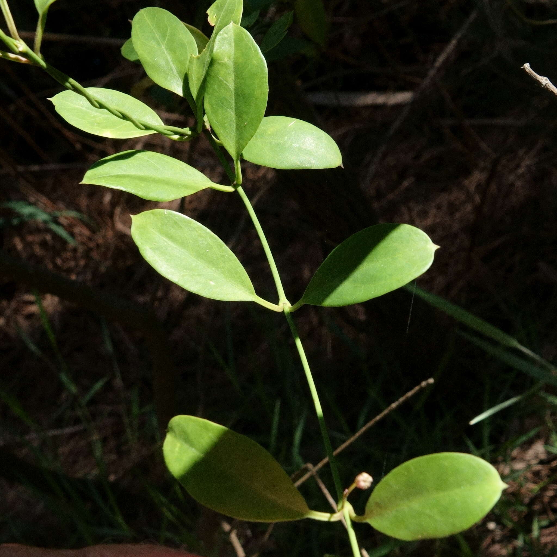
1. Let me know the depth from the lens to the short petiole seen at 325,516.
About 32.0 centimeters.
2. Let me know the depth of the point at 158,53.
About 34.3 centimeters.
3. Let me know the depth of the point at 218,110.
About 31.5 centimeters.
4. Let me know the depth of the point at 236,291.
About 33.3 centimeters.
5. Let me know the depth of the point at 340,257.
About 33.7 centimeters.
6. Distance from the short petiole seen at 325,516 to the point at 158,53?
About 18.5 centimeters.
